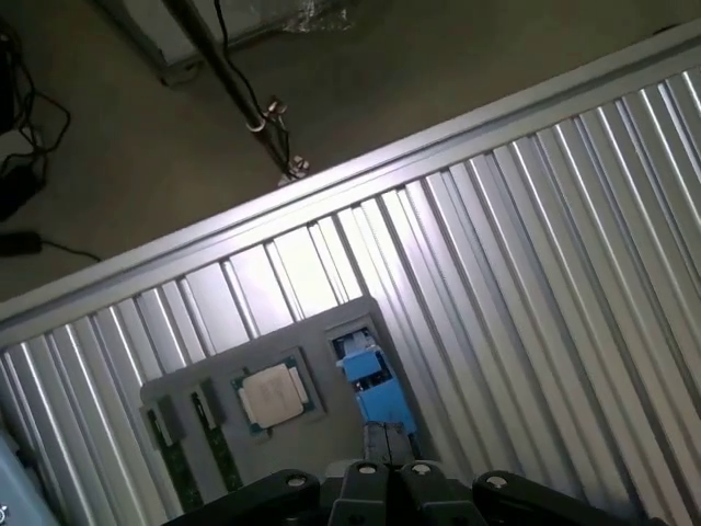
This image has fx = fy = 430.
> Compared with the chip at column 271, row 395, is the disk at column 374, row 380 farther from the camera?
Nope
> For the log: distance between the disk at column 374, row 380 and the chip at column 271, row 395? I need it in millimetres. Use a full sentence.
From the disk at column 374, row 380 to the chip at column 271, row 395 it is 156 mm.
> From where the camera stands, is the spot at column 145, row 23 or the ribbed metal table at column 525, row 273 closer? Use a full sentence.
Of the spot at column 145, row 23 and the ribbed metal table at column 525, row 273, the camera is closer to the ribbed metal table at column 525, row 273.
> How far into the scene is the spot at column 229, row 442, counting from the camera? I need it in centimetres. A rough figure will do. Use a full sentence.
The depth of the spot at column 229, row 442 is 34 cm.
